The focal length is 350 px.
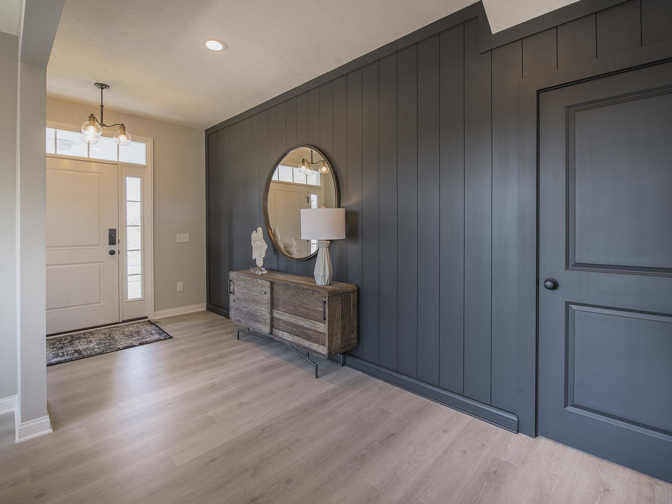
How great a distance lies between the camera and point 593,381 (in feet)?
5.87

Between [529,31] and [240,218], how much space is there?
336 centimetres

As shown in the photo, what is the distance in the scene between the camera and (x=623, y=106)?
1679mm

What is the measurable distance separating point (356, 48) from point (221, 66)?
1.17 m

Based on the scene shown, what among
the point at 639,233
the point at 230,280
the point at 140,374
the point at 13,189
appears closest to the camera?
the point at 639,233

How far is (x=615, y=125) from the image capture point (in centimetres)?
170

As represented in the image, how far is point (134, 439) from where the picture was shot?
1913 mm

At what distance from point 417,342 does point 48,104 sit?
4.42m

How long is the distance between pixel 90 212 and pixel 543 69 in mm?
4481

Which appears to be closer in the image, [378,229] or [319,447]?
[319,447]

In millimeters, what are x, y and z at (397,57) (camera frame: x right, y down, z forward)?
(452, -1441, 2560)

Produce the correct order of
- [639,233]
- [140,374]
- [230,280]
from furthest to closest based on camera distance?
1. [230,280]
2. [140,374]
3. [639,233]

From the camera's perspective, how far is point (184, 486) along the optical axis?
5.14 ft

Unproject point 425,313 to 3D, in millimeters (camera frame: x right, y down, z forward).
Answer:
(632, 434, 2437)

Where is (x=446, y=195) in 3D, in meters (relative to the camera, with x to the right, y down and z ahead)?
(0.73, -0.38, 2.29)

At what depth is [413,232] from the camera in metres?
2.49

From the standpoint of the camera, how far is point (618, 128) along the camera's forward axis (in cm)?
169

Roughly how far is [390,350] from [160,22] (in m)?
2.82

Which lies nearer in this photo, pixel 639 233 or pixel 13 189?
pixel 639 233

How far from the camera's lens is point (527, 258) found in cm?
195

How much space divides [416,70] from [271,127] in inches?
71.9

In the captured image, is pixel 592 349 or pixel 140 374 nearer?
pixel 592 349

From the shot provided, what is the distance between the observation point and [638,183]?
1648 millimetres
